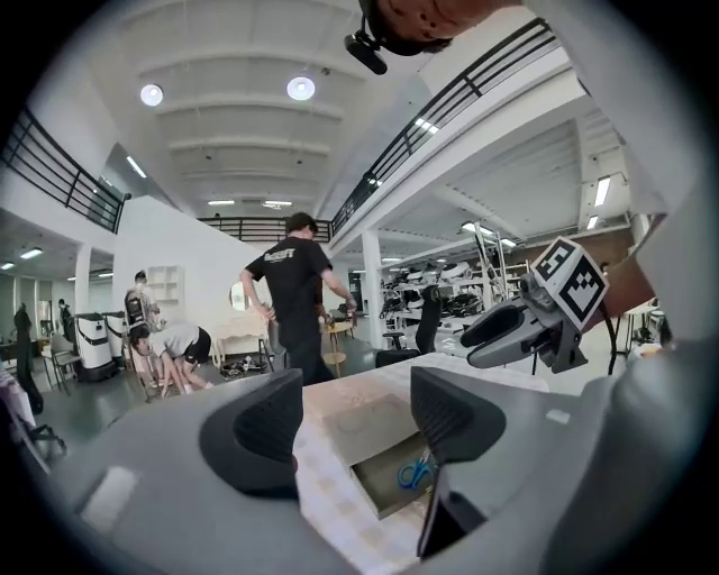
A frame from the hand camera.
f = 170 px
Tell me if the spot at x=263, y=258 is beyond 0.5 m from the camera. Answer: Yes.
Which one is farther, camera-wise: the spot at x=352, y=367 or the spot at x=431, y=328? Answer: Looks like the spot at x=352, y=367.
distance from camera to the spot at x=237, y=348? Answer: I'd estimate 2.90 m.
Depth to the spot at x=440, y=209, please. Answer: Its depth is about 3.12 m.
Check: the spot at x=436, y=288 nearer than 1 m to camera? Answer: No.
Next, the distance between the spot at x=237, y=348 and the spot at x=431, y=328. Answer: About 3.56 m.
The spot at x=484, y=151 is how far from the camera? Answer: Its depth is about 1.16 m.
